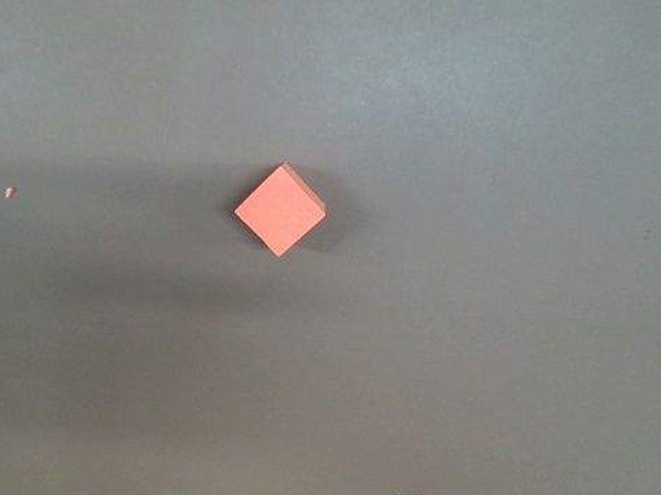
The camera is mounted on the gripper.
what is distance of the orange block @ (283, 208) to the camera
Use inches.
Roughly 19.1 in.
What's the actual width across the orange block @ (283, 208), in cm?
Just about 6.2 cm.
